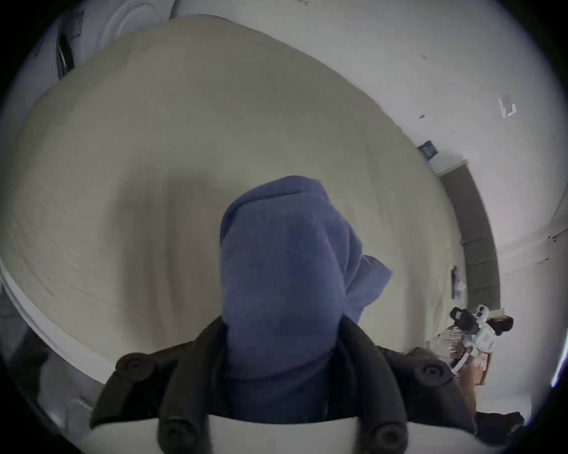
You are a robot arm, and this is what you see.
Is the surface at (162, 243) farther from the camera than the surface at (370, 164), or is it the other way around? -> The surface at (370, 164)
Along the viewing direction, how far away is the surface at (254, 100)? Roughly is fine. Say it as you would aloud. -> Two hundred sixty-one millimetres
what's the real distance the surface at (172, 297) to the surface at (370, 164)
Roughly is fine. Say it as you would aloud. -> Four hundred fifty-three millimetres
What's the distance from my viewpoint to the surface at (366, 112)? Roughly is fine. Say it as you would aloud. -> Five hundred fifty-six millimetres
